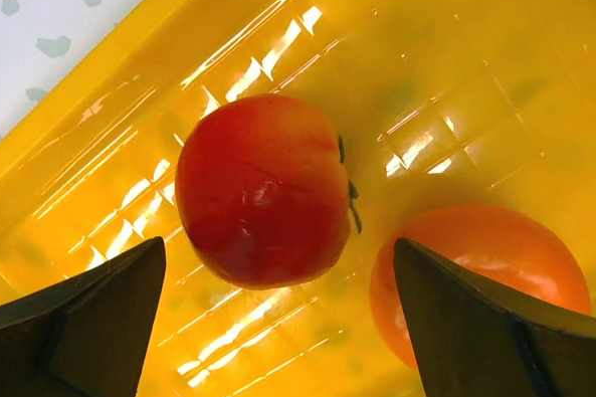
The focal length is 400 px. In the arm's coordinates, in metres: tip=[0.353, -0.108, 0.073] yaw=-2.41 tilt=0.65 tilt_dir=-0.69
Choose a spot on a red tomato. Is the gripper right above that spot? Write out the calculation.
Red tomato: at (261, 203)
Spot straight below the gripper: (278, 248)
Offset right in the picture: about -0.003 m
Offset up in the picture: about 0.022 m
Picture right, in the arm's axes = (cos(yaw), sin(yaw)) = (cos(-2.41), sin(-2.41)) = (-0.744, -0.668)
Picture up, in the arm's axes = (-sin(yaw), cos(yaw)) = (0.668, -0.744)
Move = offset right * picture right + offset up * picture up = -0.003 * (-0.744, -0.668) + 0.022 * (0.668, -0.744) = (0.017, -0.014) m
New position = tip + move = (0.353, -0.108) + (0.017, -0.014) = (0.370, -0.122) m
Length of the move = sqrt(0.017^2 + (-0.014)^2) = 0.022 m
Lined up (within 0.02 m)? 0.022 >= 0.02, so no
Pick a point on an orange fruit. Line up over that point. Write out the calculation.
Orange fruit: at (506, 245)
Spot straight below the gripper: (278, 248)
Offset right in the picture: about 0.086 m
Offset up in the picture: about 0.002 m
Picture right, in the arm's axes = (cos(yaw), sin(yaw)) = (cos(-2.41), sin(-2.41)) = (-0.744, -0.668)
Picture up, in the arm's axes = (-sin(yaw), cos(yaw)) = (0.668, -0.744)
Move = offset right * picture right + offset up * picture up = 0.086 * (-0.744, -0.668) + 0.002 * (0.668, -0.744) = (-0.063, -0.059) m
New position = tip + move = (0.353, -0.108) + (-0.063, -0.059) = (0.290, -0.167) m
Length of the move = sqrt((-0.063)^2 + (-0.059)^2) = 0.086 m
Lined up to begin with (within 0.02 m)? 0.086 >= 0.02, so no
